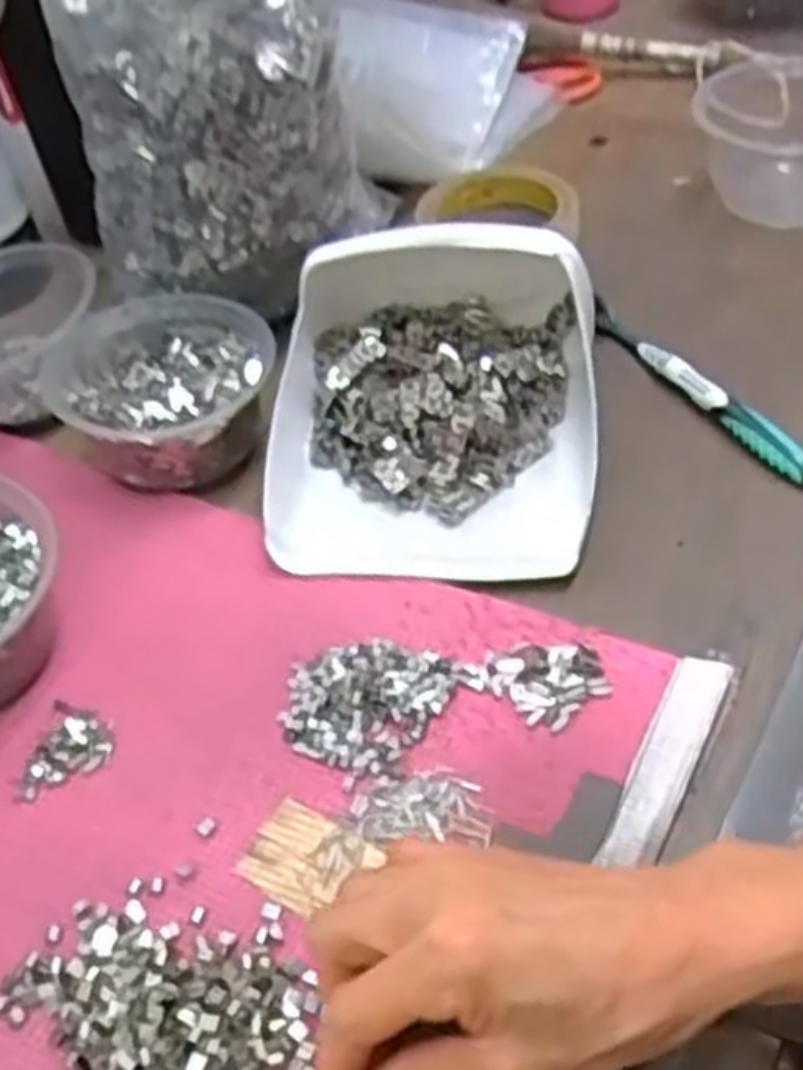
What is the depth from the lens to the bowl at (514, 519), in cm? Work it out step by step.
Edges: (446, 222), (443, 581)
Physical span parallel to the image plane ≈ 17.2 cm
Span in the image = sqrt((446 - 443)^2 + (581 - 222)^2) = 359 px
Focal length ≈ 1180 px
Depth = focal length * physical span / span in the image = 1180 * 17.2 / 359 = 56.5 cm
